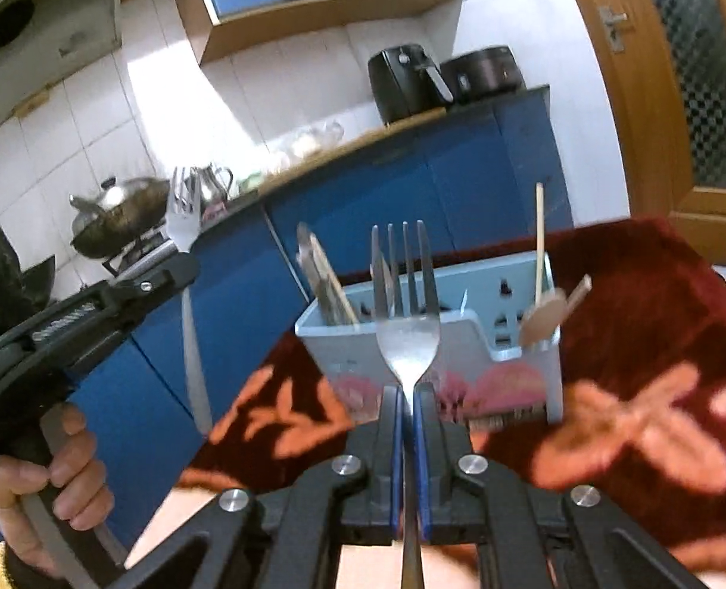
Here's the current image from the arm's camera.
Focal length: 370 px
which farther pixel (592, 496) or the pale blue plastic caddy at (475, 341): The pale blue plastic caddy at (475, 341).
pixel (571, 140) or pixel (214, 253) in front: Pixel (214, 253).
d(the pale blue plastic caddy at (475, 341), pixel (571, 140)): 1462 millimeters.
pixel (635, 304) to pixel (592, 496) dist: 303 millimeters.
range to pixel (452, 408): 254 millimeters.
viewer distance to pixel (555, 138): 1300 millimeters.
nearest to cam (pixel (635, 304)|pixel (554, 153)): Pixel (635, 304).
